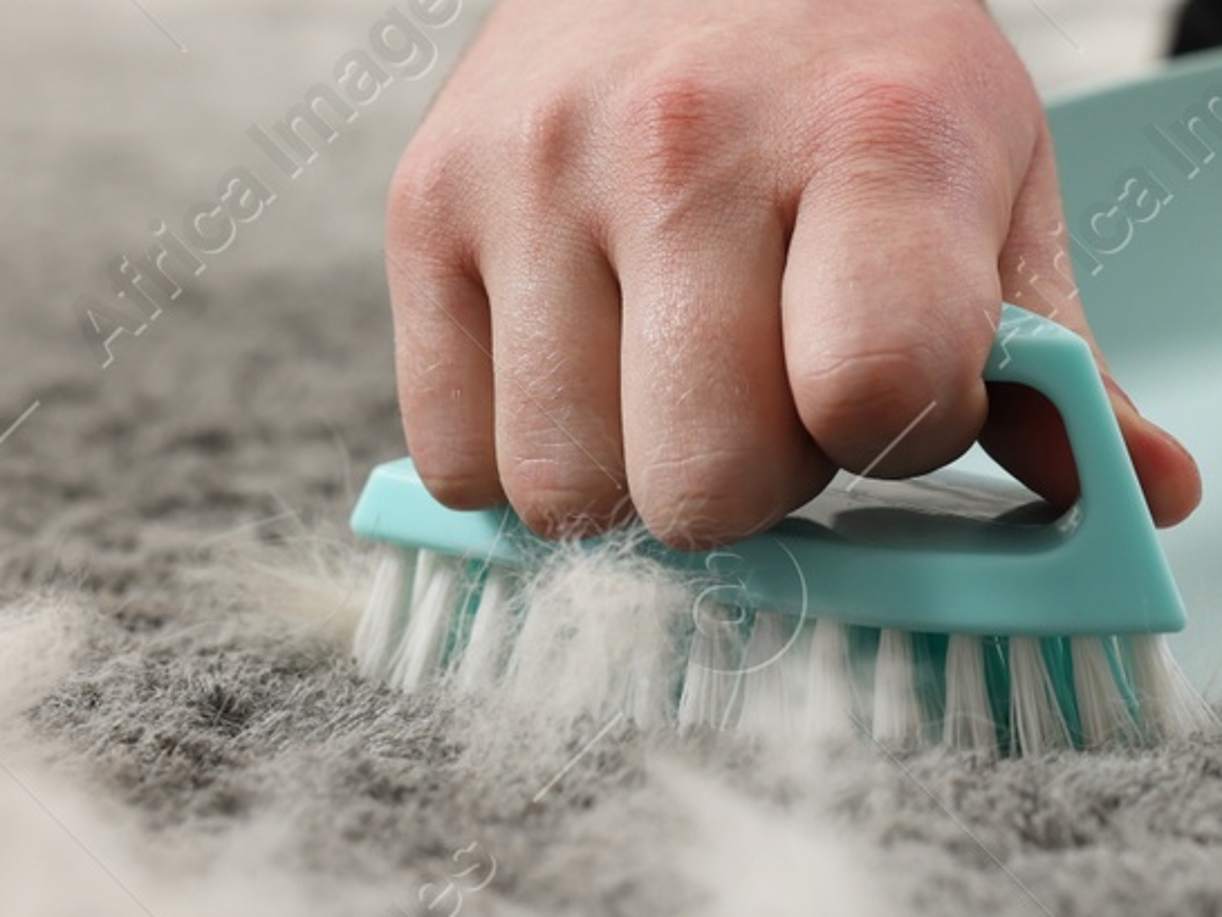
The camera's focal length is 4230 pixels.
Q: Whats the length of the cleaning brush @ column 812, row 604
Tell me briefly.
A: Along its longest axis, the cleaning brush @ column 812, row 604 measures 14.4cm.
Q: I want to know how far the cleaning brush @ column 812, row 604 is from the camera. Tell me briefly.
A: The distance from the camera to the cleaning brush @ column 812, row 604 is 73.5cm.
